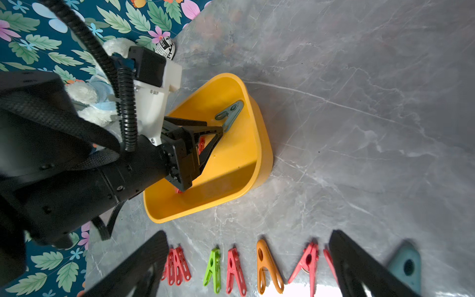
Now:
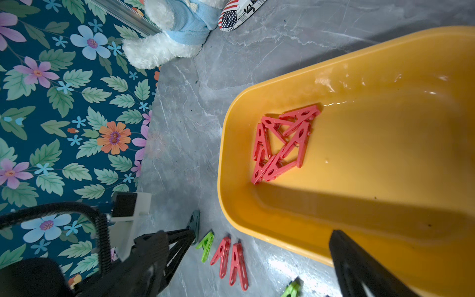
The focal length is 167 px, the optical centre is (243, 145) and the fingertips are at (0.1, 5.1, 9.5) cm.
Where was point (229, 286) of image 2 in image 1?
[177, 287]
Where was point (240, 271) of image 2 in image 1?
[181, 267]
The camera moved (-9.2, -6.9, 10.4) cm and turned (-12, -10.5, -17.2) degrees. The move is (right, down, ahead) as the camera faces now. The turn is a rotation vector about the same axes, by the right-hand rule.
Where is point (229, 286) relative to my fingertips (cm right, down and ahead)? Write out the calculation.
Match in image 1: (177, 287)
Lens distortion: small
With the camera's turn undone = (177, 287) rotated by (12, 10.5, 17.2) degrees = (189, 213)
Disparity in y = 213 - 286 = -73 px
Pixels from centre = 213 - 145 = 68 px
Depth = (focal length × move down - pixels from centre × move ahead) / disparity = (167 × (-6.9) - 68 × 10.4) / (-73) = (-1152.3 - 707.2) / (-73) = -1859.5 / (-73) = 25.5 cm
Right of the camera ≈ -2.2 cm
Down from the camera ≈ 20.3 cm
From the fingertips = (right, down, depth) - fingertips = (-2.2, 20.3, 25.5) - (0.1, 5.1, 9.5) = (-2.3, 15.2, 16.0) cm
Between the fingers? no
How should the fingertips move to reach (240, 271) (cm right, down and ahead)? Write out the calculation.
Match in image 1: (181, 267)
Lens distortion: small
With the camera's turn undone = (181, 267) rotated by (12, 10.5, 17.2) degrees = (195, 200)
Disparity in y = 200 - 271 = -71 px
Pixels from centre = 200 - 145 = 55 px
Depth = (focal length × move down - pixels from centre × move ahead) / disparity = (167 × (-6.9) - 55 × 10.4) / (-71) = (-1152.3 - 572) / (-71) = -1724.3 / (-71) = 24.3 cm
Right of the camera ≈ -0.5 cm
Down from the camera ≈ 17.2 cm
From the fingertips = (right, down, depth) - fingertips = (-0.5, 17.2, 24.3) - (0.1, 5.1, 9.5) = (-0.6, 12.1, 14.8) cm
Between the fingers? no
